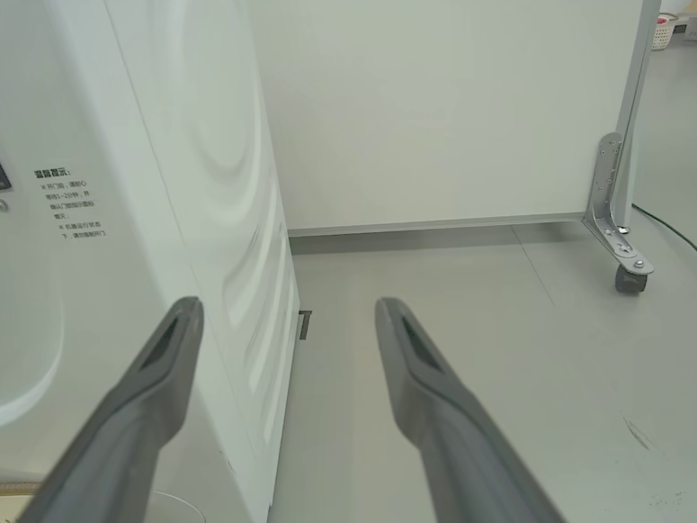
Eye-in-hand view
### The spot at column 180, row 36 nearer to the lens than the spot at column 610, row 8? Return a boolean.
True

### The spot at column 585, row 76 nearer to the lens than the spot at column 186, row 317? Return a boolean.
False

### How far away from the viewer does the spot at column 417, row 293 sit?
About 37.5 inches

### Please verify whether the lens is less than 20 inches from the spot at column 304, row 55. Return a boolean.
False

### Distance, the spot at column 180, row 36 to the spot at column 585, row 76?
About 30.4 inches

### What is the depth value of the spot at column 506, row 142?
About 36.7 inches

